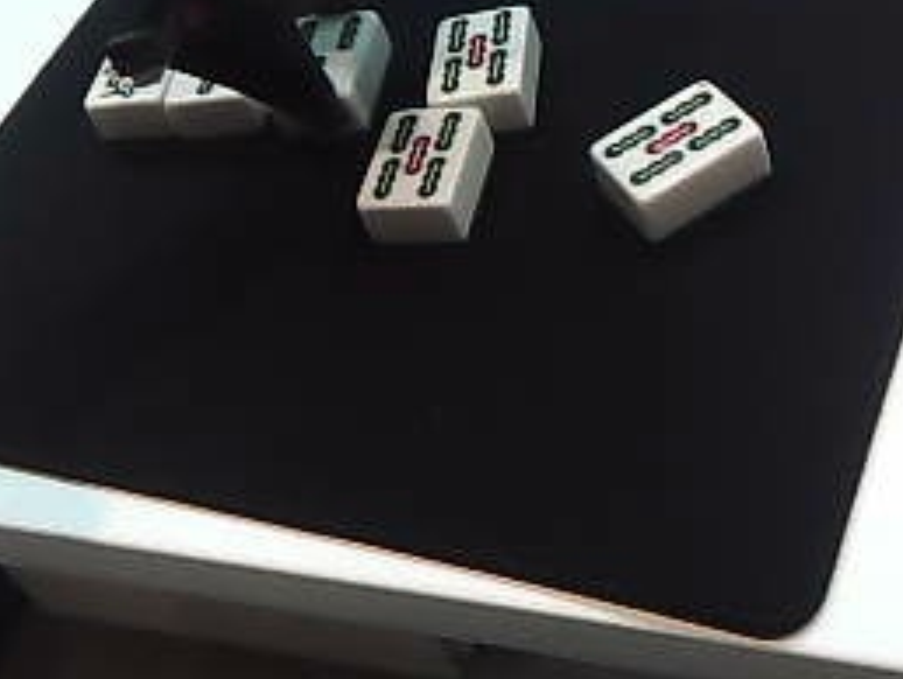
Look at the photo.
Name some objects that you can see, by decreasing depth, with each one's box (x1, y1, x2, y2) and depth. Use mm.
1. white mahjong tile: [427, 7, 542, 133]; 534 mm
2. white mahjong tile: [357, 108, 494, 242]; 504 mm
3. white mahjong tile: [588, 80, 770, 242]; 473 mm

